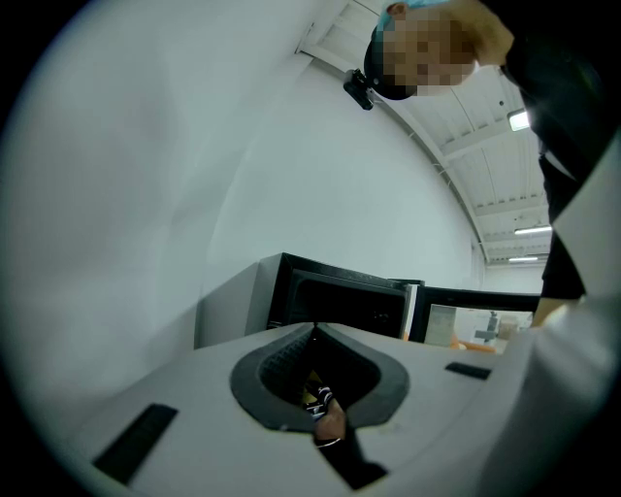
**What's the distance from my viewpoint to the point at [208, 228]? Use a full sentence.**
From the look of it, the point at [208, 228] is 42.6 centimeters from the camera.

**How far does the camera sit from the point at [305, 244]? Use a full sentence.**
Along the camera's viewing axis, the point at [305, 244] is 59.9 centimeters out.

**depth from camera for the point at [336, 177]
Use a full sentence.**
Seen from the camera, the point at [336, 177] lies at a depth of 71.7 centimeters.

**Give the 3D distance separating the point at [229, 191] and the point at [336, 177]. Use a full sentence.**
Taking depth into account, the point at [229, 191] and the point at [336, 177] are 51.8 centimeters apart.

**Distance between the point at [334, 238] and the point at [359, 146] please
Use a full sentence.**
The 3D distance between the point at [334, 238] and the point at [359, 146] comes to 70.1 centimeters.

